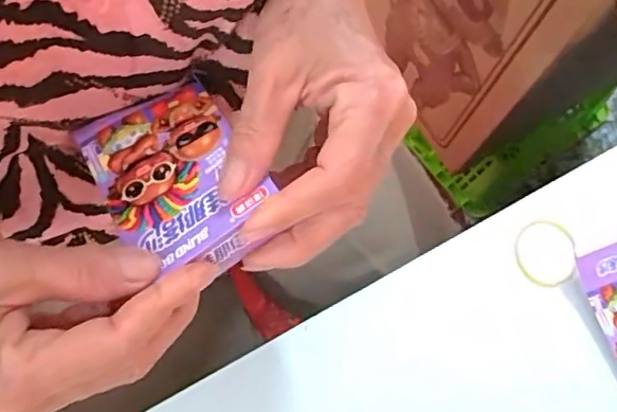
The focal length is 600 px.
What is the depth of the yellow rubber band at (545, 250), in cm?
39.4
